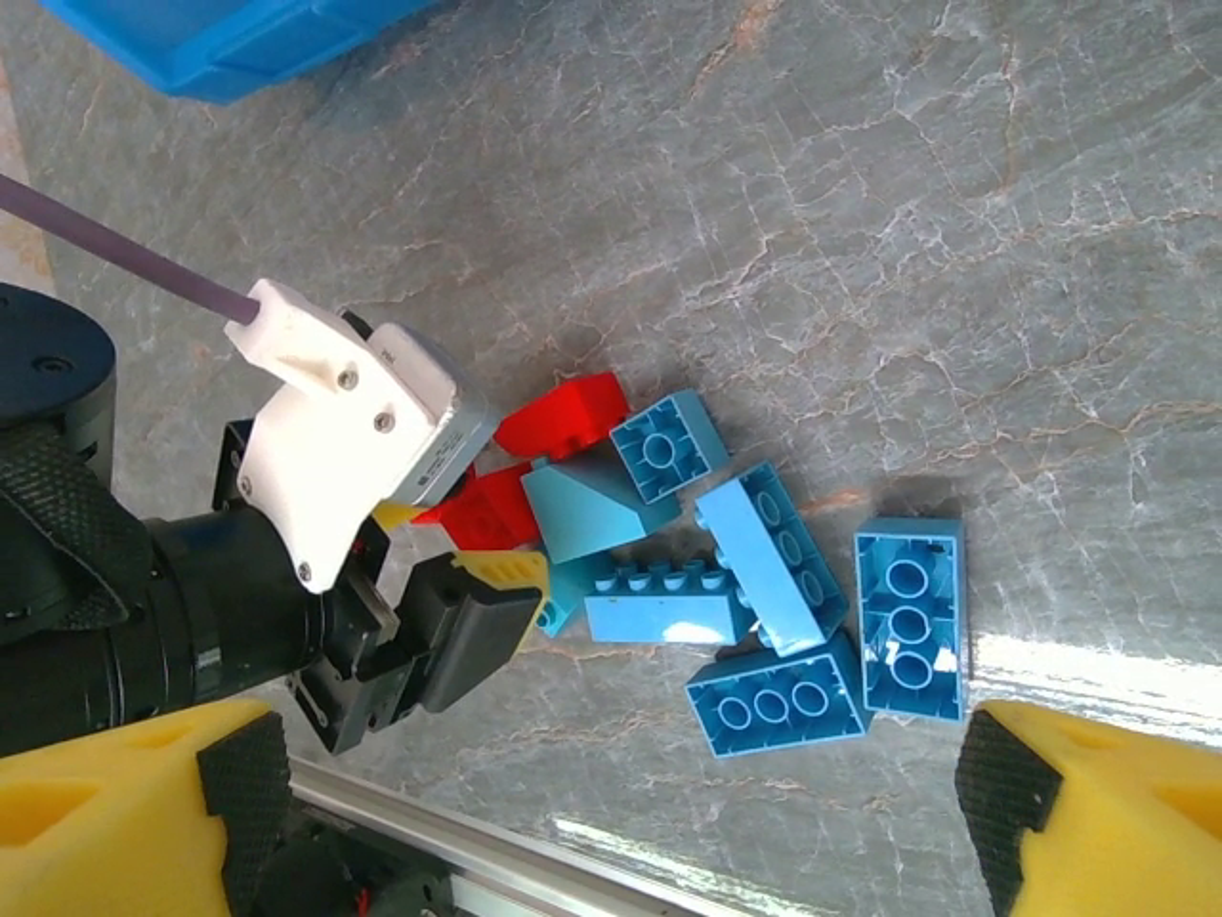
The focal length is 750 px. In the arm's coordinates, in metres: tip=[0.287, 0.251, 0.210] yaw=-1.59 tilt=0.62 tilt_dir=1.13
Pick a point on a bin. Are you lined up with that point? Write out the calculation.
Bin: pixel (230, 39)
Where the gripper would land if lowered straight down: (929, 454)
Offset right in the image: about -0.272 m
Offset up in the image: about 0.156 m
Image right, in the arm's axes = (cos(yaw), sin(yaw)) = (cos(-1.59), sin(-1.59)) = (-0.019, -1.000)
Image up, in the arm's axes = (-sin(yaw), cos(yaw)) = (1.000, -0.019)
Move = offset right * image right + offset up * image up = -0.272 * (-0.019, -1.000) + 0.156 * (1.000, -0.019) = (0.161, 0.269) m
Goal = tip + move = (0.287, 0.251) + (0.161, 0.269) = (0.448, 0.520) m
Length of the move = sqrt(0.161^2 + 0.269^2) = 0.313 m
Lined up (within 0.02 m)? 0.313 >= 0.02, so no
